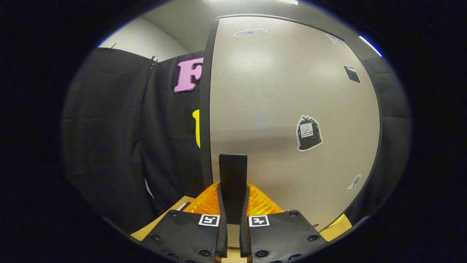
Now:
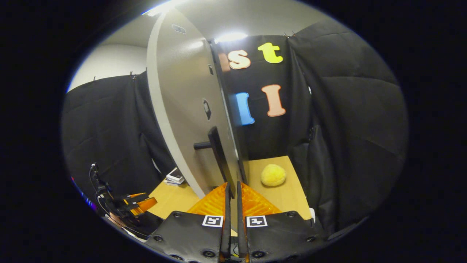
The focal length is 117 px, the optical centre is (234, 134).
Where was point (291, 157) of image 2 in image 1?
hidden
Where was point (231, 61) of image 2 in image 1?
hidden
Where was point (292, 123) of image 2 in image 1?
hidden
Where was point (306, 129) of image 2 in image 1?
hidden
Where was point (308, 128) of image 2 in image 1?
hidden
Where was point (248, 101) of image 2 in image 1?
hidden
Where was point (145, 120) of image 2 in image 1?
[148, 122]
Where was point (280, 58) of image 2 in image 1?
hidden
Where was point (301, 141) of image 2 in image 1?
hidden
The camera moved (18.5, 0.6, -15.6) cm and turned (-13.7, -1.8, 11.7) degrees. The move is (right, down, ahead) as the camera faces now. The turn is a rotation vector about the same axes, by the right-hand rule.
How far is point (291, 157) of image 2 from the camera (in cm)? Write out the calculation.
Same point in image 1: hidden, so can't triangulate
Depth ~ 103.6 cm
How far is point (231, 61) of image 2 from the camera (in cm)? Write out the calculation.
Same point in image 1: hidden, so can't triangulate
Depth ~ 76.1 cm
